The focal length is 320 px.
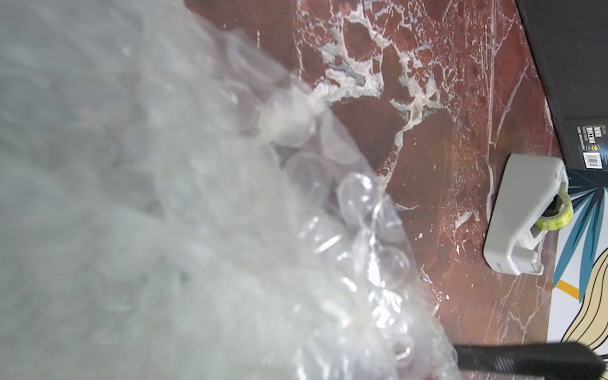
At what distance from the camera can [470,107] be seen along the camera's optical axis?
267mm

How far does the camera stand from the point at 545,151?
41.1 centimetres

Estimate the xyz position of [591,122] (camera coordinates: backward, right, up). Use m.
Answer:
(-0.382, 0.381, 0.083)

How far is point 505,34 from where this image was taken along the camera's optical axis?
0.302 metres

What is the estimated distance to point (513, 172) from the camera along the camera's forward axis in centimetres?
31.7

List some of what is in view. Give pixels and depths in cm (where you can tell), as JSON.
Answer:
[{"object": "sheet", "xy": [80, 200]}, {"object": "greenish roll", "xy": [554, 221], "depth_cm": 28.9}]

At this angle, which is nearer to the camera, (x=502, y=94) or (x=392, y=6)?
(x=392, y=6)

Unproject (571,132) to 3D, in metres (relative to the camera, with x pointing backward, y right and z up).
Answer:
(-0.414, 0.381, 0.076)

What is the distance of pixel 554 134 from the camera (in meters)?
0.432

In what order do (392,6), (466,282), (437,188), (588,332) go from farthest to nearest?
(588,332)
(466,282)
(437,188)
(392,6)

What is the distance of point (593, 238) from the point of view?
49.8 centimetres

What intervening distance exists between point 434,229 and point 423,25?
0.144 metres

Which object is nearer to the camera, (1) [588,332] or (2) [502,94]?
(2) [502,94]

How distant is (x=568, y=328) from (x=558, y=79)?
0.417m

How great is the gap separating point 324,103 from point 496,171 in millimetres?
239

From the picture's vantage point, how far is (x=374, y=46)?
0.615 ft

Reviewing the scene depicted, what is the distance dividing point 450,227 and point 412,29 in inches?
6.02

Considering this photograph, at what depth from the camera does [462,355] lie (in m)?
0.140
